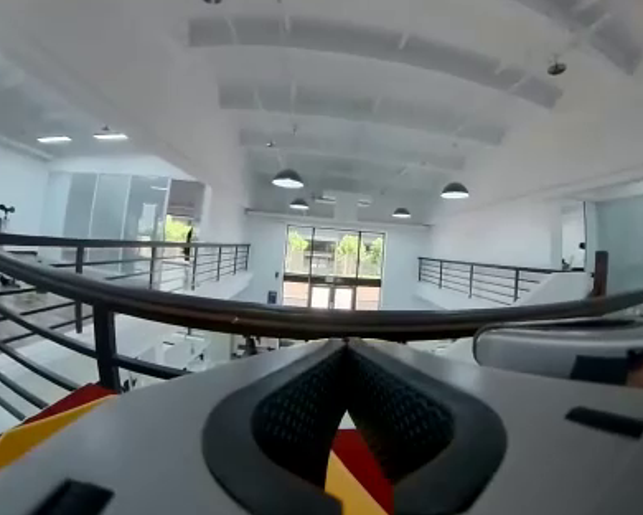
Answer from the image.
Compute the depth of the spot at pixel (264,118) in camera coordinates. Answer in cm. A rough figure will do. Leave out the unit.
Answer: 387
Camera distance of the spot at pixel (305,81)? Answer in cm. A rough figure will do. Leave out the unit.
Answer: 305
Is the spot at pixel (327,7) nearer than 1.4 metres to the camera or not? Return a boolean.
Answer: false
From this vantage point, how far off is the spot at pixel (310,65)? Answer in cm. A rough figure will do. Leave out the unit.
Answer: 271
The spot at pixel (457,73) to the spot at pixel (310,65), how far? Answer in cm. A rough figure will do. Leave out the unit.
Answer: 195
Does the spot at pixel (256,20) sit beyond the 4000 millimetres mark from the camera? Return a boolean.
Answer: false
